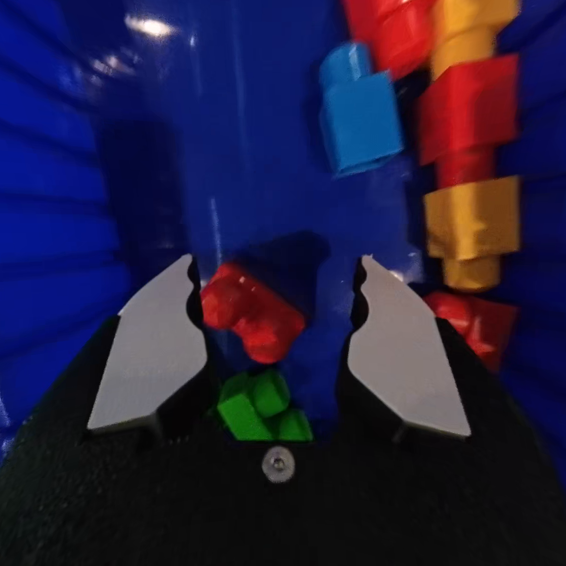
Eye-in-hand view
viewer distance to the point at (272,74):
16 centimeters
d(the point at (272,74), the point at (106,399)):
18 centimeters
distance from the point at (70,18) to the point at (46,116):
8 centimeters
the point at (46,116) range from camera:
14 centimeters
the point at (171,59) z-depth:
16 centimeters
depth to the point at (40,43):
14 centimeters
